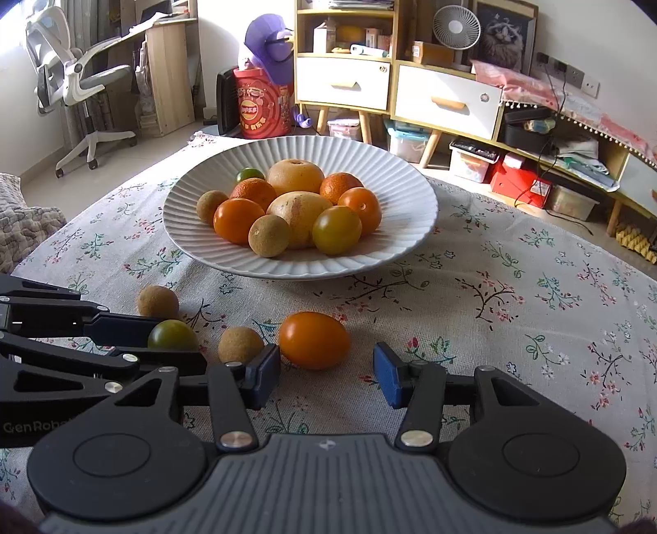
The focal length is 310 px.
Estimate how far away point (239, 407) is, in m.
0.069
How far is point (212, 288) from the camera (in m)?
0.195
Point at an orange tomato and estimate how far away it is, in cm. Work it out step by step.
Location: (314, 339)
Endpoints: (279, 339), (350, 342)
Size in pixels = √((350 − 279)² + (342 − 339)²) = 71 px
Actual size ≈ 3.4 cm
Depth = focal length × actual size ÷ size in pixels = 310 × 3.4 ÷ 71 = 14.8 cm
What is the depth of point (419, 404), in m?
0.070
